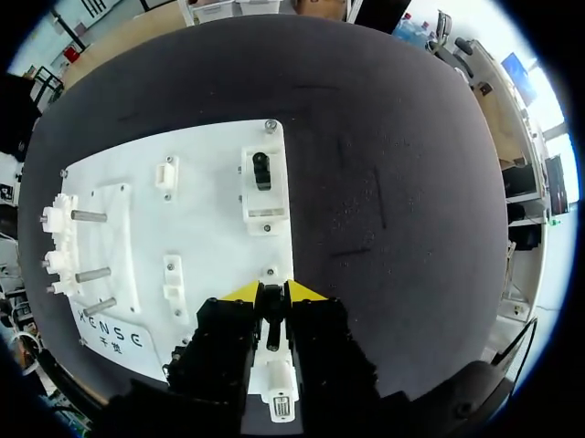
**Does the gap between the lens and the spot at pixel (x=157, y=100) exceed 7 centimetres? True or false?**
True.

**How far away does the spot at pixel (x=239, y=66) sit from the point where this was shot in centimeters? Number only.**
15.8

**How far is the spot at pixel (x=410, y=269) to the spot at pixel (x=292, y=185) in centimeters? Number only.**
13.8

